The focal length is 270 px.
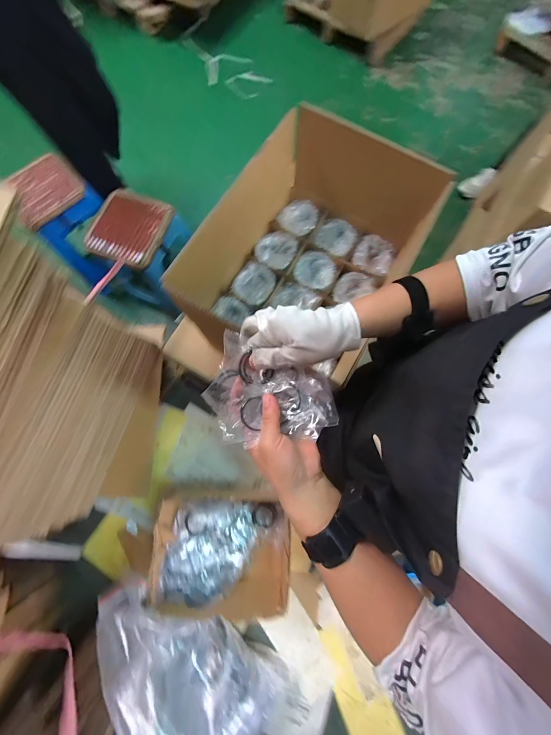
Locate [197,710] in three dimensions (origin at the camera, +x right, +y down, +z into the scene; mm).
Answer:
(-106, 467, 366)

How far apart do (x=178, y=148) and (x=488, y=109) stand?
181.7 centimetres

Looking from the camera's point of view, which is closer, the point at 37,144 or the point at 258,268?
the point at 258,268

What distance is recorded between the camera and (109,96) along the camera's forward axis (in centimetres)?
120.4

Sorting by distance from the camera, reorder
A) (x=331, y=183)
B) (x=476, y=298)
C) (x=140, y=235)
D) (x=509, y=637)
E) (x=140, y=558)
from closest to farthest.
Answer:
(x=509, y=637), (x=476, y=298), (x=140, y=558), (x=331, y=183), (x=140, y=235)

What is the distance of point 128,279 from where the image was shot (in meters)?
1.203

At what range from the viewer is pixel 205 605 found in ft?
1.338

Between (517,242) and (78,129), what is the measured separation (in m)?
1.811

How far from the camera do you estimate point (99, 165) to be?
4.547 feet

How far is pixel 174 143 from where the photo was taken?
1460 mm

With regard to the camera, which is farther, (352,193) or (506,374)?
(352,193)

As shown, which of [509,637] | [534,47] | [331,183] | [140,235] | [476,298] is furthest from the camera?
[534,47]

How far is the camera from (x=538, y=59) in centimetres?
159.2

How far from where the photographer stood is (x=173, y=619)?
372 mm

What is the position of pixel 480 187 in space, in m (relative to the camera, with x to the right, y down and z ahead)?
(1.092, -0.957, 1.430)

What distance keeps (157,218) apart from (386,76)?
1742mm

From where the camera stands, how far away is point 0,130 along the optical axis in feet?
5.214

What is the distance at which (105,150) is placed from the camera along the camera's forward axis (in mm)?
1356

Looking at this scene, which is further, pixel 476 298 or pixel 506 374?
pixel 476 298

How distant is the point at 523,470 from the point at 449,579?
0.281 feet

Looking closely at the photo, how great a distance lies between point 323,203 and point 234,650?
91.2 centimetres

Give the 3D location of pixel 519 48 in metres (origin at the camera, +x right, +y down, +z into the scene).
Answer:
(1.454, -1.905, 1.603)

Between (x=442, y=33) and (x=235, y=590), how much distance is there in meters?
3.015
